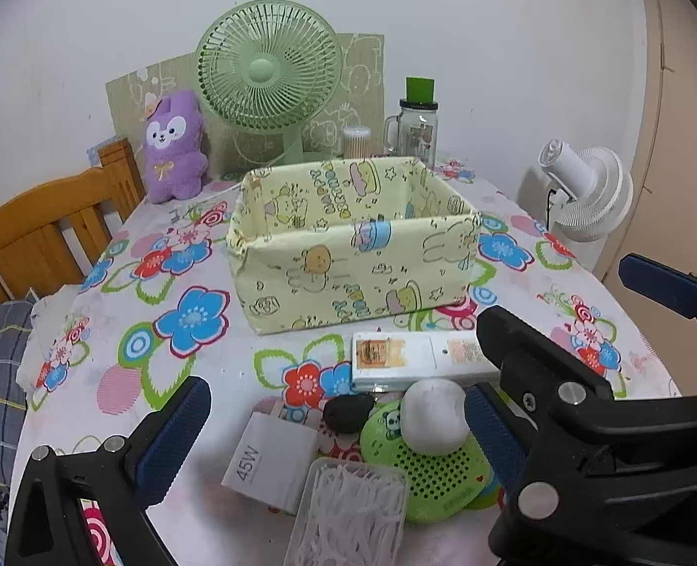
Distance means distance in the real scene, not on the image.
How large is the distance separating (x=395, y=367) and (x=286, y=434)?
0.089m

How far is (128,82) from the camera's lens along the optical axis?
0.409 m

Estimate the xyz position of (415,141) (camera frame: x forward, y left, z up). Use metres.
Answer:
(0.513, -0.125, 0.260)

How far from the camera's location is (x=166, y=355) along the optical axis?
0.796ft

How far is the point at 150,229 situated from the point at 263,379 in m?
0.374

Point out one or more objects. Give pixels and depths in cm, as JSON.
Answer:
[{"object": "white egg-shaped case", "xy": [434, 415], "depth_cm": 17.5}, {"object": "green desk fan", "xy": [267, 77], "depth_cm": 33.3}, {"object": "green perforated speaker", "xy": [426, 472], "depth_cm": 16.5}, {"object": "yellow fabric storage box", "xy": [357, 262], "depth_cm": 22.2}, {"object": "white remote-like box", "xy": [411, 354], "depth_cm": 22.0}, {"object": "white fan", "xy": [587, 192], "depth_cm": 59.1}]

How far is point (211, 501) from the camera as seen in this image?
0.150 meters

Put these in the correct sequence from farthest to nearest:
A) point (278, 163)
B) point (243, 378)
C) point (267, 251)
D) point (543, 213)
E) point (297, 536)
point (543, 213) > point (278, 163) > point (243, 378) > point (267, 251) > point (297, 536)

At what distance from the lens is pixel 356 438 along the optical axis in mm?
192

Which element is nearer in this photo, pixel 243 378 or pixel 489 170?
pixel 243 378

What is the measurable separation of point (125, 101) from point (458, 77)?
742 millimetres

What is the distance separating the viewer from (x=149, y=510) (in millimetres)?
135

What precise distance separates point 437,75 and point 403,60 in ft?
0.293

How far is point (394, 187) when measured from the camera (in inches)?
13.74

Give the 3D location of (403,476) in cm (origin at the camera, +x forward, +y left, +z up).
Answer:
(14.6, -3.2, -10.8)

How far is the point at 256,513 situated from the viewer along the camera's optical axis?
0.484 ft

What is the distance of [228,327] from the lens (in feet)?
0.882

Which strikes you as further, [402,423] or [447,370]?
[447,370]
